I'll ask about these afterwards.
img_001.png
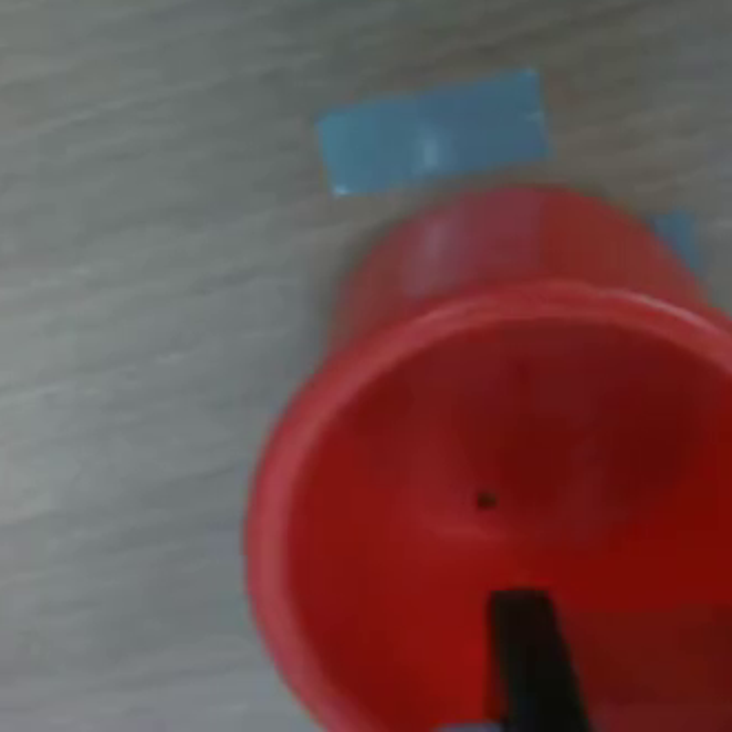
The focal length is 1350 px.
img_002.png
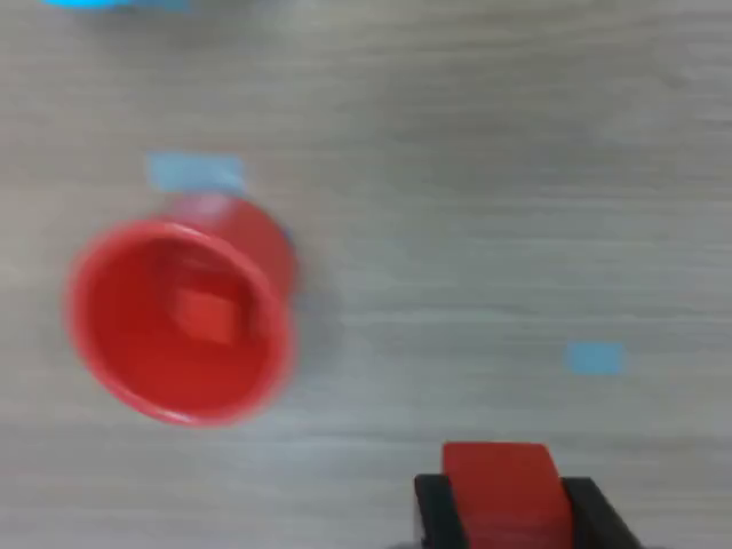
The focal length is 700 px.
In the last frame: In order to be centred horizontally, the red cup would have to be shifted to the right.
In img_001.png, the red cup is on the right.
